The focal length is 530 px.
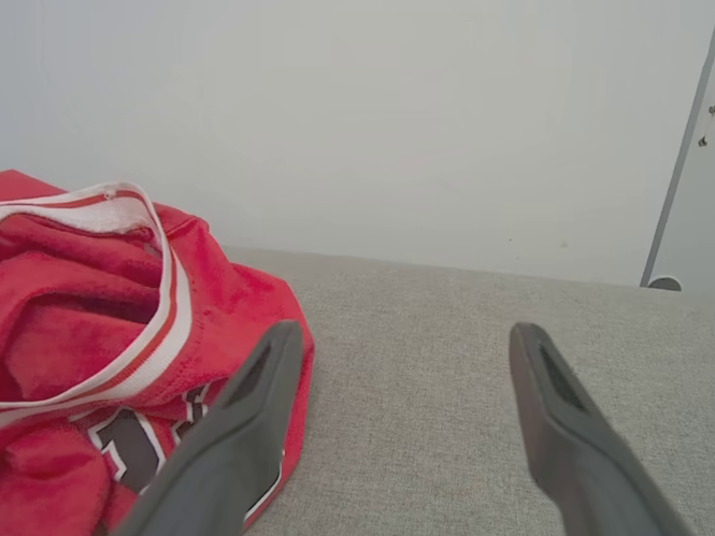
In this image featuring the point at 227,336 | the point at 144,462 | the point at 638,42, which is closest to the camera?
the point at 144,462

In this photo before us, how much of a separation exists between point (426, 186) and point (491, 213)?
84 mm

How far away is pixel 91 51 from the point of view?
630 millimetres

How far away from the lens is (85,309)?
216 millimetres

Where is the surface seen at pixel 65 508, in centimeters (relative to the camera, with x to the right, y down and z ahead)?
(-10.7, 8.9, 19.7)

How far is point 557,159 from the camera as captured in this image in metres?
0.574

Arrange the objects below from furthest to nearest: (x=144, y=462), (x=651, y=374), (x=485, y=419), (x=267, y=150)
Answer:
(x=267, y=150) > (x=651, y=374) > (x=485, y=419) > (x=144, y=462)

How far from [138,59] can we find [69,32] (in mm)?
83

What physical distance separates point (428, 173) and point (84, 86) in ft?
1.370

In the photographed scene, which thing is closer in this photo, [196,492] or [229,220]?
[196,492]

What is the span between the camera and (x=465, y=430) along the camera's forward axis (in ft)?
0.856

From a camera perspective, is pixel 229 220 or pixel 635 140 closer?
pixel 635 140

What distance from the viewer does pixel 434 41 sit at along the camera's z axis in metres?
0.551

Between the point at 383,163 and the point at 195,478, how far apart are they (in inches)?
22.44

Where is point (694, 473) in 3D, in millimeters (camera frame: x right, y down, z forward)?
(161, 99, 236)

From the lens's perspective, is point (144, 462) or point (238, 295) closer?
point (144, 462)

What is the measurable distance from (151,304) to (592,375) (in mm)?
241

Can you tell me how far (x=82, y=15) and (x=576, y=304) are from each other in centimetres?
60.5

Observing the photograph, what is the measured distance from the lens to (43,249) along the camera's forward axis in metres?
0.218

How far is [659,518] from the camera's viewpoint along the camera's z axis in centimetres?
6.1

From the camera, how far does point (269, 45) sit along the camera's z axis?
587 millimetres

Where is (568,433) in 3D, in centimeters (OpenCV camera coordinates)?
(3.2, 2.5, 7.6)

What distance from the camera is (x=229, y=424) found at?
0.080 meters
